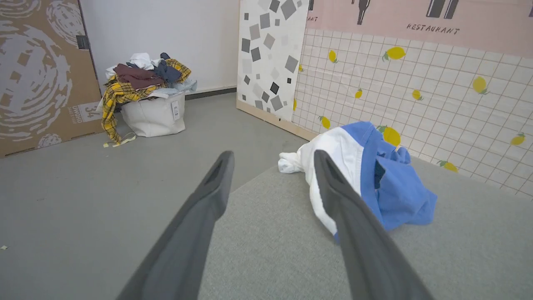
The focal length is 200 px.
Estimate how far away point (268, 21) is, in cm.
122.1
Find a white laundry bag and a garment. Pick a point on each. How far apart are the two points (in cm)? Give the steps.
White laundry bag: at (152, 117), depth ≈ 117.9 cm
Garment: at (143, 78), depth ≈ 105.6 cm
Offset in the image plane ≈ 18.9 cm
Depth offset = 117.9 - 105.6 = 12.3 cm
Total distance = √(offset in the image plane² + depth offset²) = √(18.9² + 12.3²) = 22.5 cm
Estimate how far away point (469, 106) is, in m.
0.74
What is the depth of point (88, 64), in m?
1.06
